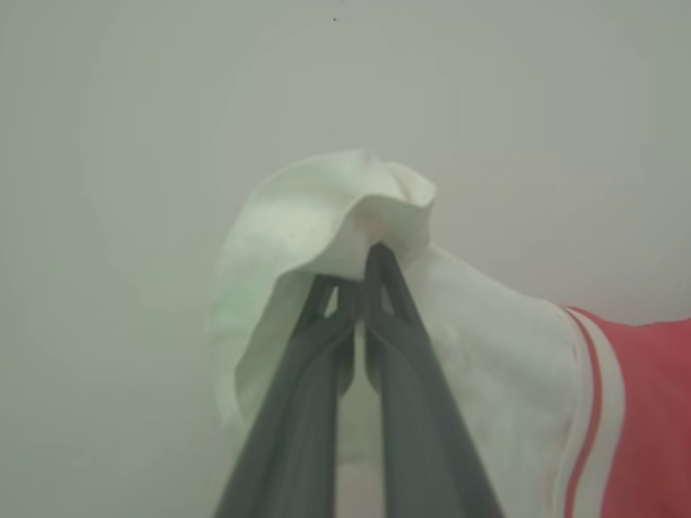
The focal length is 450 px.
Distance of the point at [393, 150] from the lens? 288 millimetres
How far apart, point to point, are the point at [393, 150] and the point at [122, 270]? 181 millimetres
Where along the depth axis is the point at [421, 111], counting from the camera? 286 millimetres
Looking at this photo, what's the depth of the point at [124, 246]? 274 millimetres
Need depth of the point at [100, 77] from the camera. 255 millimetres
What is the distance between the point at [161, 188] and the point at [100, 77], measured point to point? 71 millimetres
